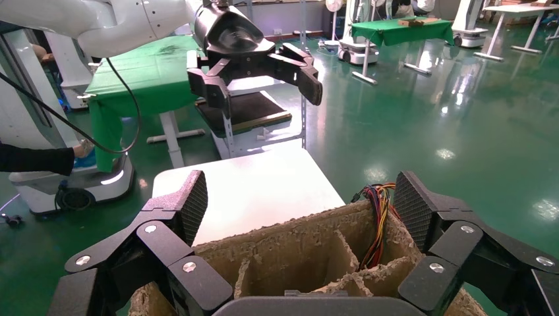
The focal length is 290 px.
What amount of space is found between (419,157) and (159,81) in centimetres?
198.3

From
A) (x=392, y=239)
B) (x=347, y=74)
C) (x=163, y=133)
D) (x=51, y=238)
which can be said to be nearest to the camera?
(x=392, y=239)

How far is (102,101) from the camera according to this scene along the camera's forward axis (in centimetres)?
127.2

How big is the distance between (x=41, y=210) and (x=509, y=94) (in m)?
4.641

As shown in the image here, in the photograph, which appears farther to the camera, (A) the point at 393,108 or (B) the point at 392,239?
(A) the point at 393,108

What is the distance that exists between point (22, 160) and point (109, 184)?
468 millimetres

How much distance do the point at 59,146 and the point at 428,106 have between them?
330.2 centimetres

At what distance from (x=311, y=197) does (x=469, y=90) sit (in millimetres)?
3520

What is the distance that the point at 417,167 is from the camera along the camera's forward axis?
2.191m

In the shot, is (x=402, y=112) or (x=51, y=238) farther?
(x=402, y=112)

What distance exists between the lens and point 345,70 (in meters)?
4.384

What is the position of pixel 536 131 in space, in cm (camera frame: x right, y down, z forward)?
(234.0, -26.8, 261.5)

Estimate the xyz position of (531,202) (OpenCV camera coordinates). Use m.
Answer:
(1.609, 0.267, 1.831)

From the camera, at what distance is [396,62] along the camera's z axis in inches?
183.02

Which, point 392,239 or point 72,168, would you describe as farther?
point 72,168

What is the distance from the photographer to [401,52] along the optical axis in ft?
17.070

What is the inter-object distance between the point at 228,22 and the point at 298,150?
86.4 cm

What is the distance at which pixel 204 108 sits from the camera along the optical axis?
2.157m

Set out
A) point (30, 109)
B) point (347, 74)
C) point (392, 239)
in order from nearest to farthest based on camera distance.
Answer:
point (392, 239), point (30, 109), point (347, 74)

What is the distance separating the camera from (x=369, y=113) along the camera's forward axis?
10.112 feet

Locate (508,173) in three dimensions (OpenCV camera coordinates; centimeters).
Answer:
(166.6, 9.1, 208.8)

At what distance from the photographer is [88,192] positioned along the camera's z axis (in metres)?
1.789

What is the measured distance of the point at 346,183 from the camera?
6.784 feet
